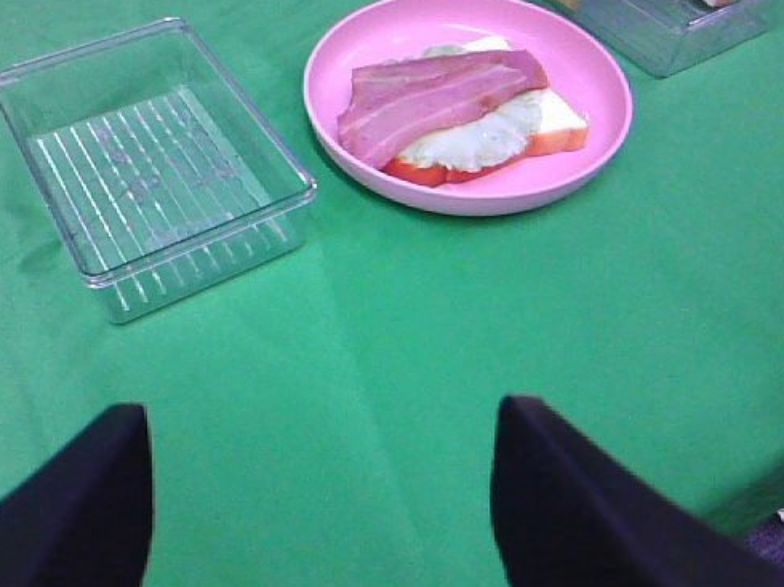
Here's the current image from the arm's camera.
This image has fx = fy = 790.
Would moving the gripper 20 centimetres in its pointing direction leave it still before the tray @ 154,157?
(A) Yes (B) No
(A)
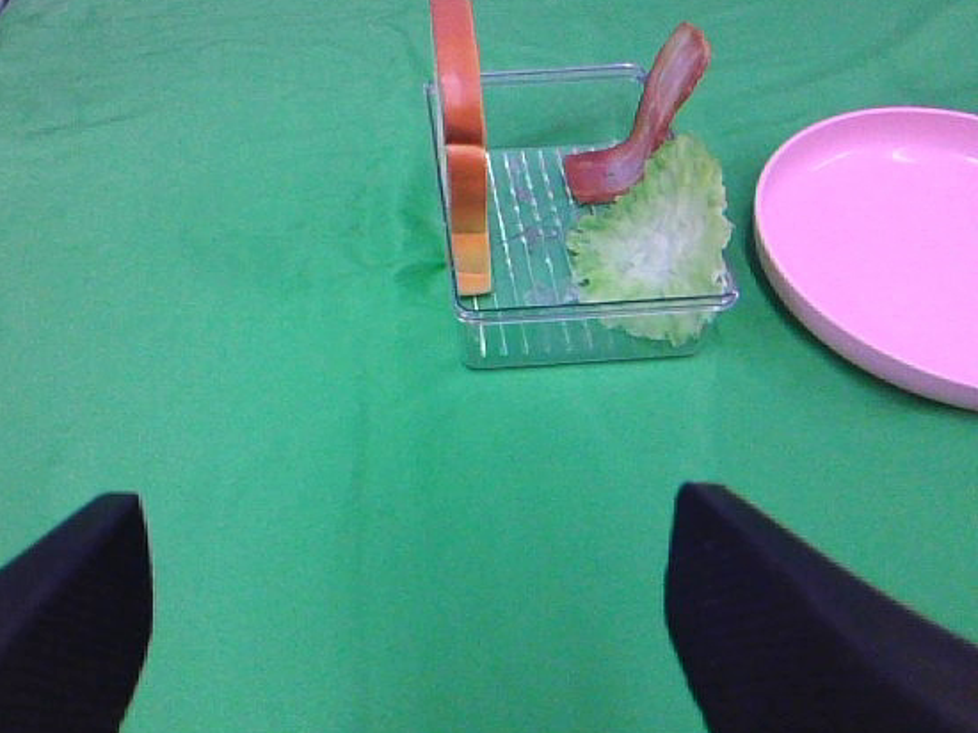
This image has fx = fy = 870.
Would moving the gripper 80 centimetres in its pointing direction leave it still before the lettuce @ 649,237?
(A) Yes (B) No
(B)
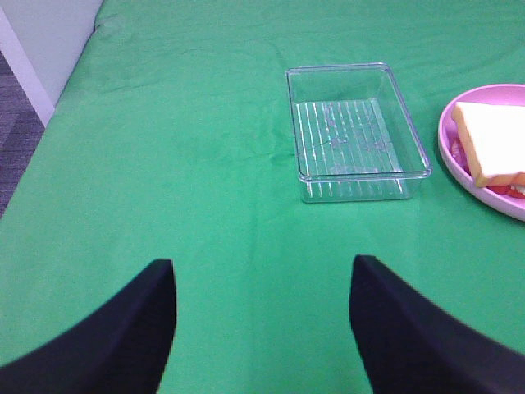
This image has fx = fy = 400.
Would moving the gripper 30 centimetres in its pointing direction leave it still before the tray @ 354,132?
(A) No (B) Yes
(B)
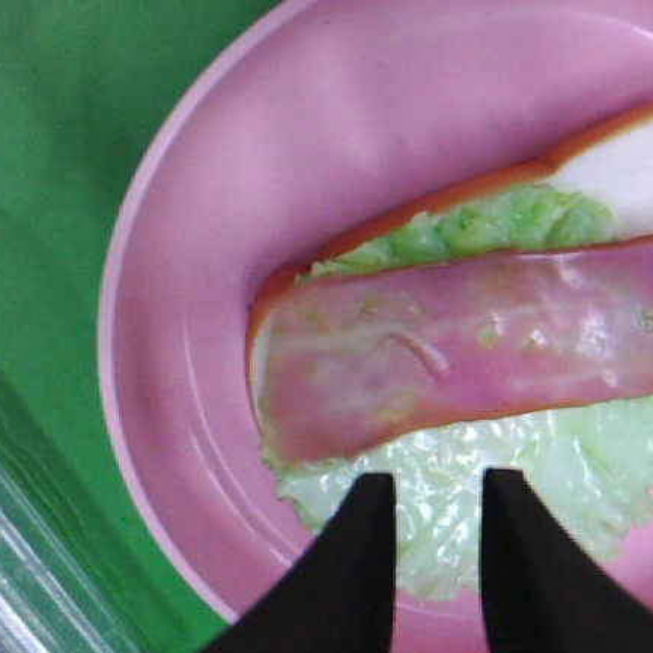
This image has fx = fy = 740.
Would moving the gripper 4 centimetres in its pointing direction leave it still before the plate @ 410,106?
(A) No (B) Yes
(B)
